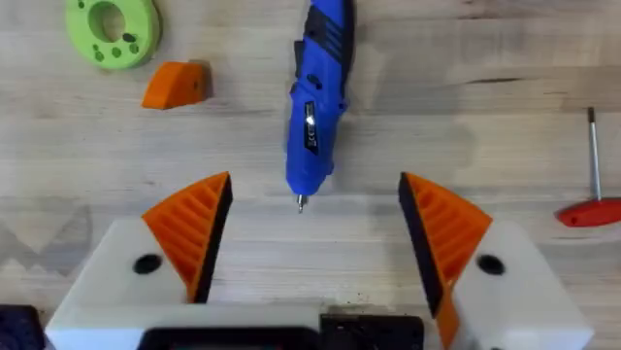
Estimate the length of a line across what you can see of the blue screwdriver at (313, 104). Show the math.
True span ≈ 5.2 cm
Edges: (291, 102), (345, 107)
Apparent span = sqrt((345 - 291)^2 + (107 - 102)^2) = 54 px
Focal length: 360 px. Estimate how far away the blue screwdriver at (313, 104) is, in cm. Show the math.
Distance = focal length * true span / apparent span = 360 * 5.2 / 54 = 34.7 cm
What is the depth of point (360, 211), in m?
0.402
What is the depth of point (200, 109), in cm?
38.2
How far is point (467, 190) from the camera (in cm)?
38.7
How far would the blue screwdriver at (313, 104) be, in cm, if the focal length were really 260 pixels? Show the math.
Distance = focal length * true span / apparent span = 260 * 5.2 / 54 = 25.0 cm
